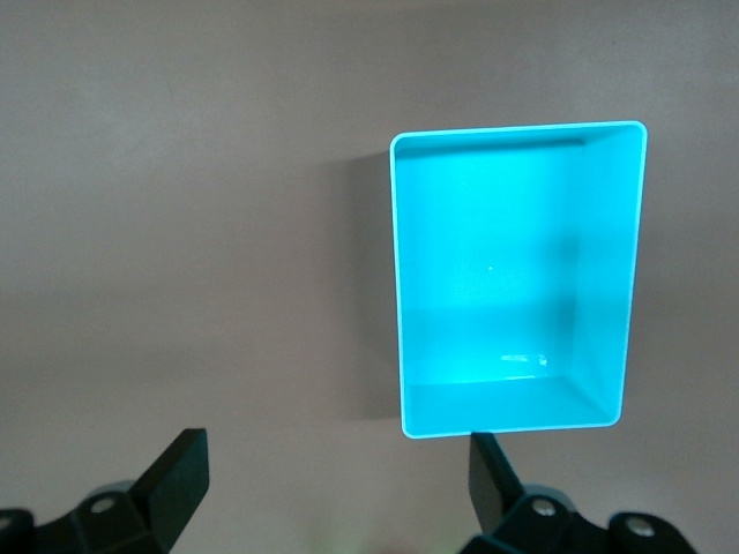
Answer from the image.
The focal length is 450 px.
Find which of the bin located at (x=629, y=277) and point (x=535, y=522) lies farther from the camera. bin located at (x=629, y=277)
Find which of point (x=695, y=231) and point (x=386, y=511) lies farther from the camera. point (x=386, y=511)
So how far away from us is point (x=142, y=459) in this picture? In cm, please. 53.8
distance from the bin located at (x=629, y=277) to point (x=599, y=435)? In cm, please. 23.8
how far away is point (x=607, y=498) from the camera in this shot
In cm, please. 55.5
What distance is point (x=331, y=332) from the camera at? In cm, please. 50.0
